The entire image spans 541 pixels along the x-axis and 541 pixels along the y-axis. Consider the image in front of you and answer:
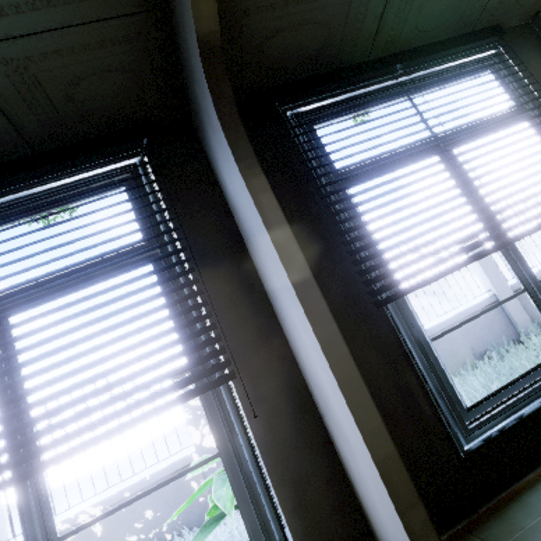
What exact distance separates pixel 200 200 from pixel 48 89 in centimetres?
98

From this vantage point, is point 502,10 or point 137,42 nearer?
point 137,42

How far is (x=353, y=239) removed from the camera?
8.98 feet

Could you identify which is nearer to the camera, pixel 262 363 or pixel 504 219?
pixel 262 363

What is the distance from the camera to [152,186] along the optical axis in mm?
2820

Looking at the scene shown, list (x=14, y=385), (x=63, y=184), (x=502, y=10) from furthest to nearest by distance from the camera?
(x=502, y=10), (x=63, y=184), (x=14, y=385)

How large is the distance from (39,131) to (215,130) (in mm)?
1121

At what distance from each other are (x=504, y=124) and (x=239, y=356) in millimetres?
2575

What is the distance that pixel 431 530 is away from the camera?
63.7 inches

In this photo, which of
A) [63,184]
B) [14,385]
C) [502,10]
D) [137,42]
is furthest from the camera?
[502,10]

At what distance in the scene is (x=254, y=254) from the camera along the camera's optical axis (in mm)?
2549

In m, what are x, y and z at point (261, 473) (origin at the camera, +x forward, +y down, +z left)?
(2.39, 0.97, 0.02)

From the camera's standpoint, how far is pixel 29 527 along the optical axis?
2.36 m

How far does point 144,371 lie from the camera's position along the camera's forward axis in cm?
248

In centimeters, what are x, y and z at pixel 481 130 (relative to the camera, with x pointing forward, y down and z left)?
(311, -107, -161)

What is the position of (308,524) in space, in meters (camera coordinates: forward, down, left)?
(2.35, 1.20, -0.21)

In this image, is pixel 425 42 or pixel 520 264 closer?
pixel 520 264

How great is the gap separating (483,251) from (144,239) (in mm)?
2095

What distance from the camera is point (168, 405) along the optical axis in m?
2.44

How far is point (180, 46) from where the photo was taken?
223 cm

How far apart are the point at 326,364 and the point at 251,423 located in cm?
85

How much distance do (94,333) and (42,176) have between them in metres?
1.02

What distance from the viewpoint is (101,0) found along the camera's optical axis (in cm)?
198
